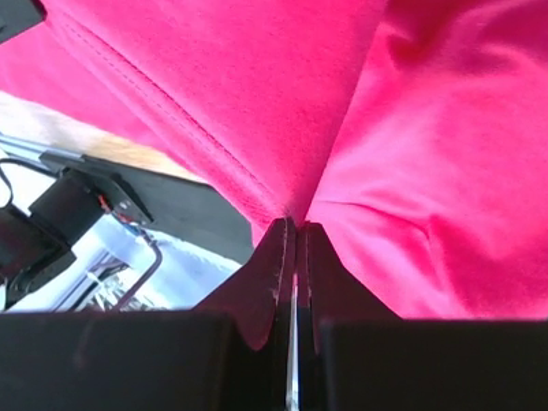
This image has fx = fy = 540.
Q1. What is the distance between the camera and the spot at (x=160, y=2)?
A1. Somewhere near 14.2 cm.

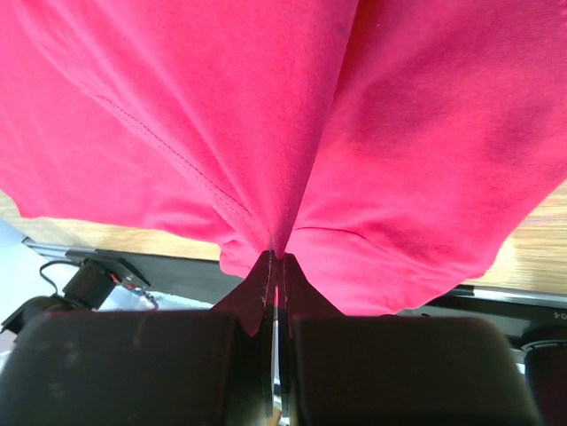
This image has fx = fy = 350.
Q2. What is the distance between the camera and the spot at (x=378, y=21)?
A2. Somewhere near 11.8 cm.

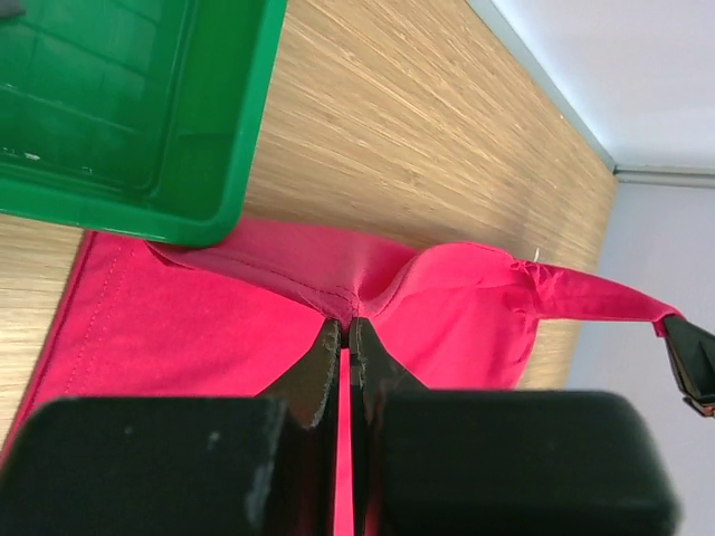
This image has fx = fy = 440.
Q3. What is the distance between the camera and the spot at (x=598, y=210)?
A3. Somewhere near 76.8 cm.

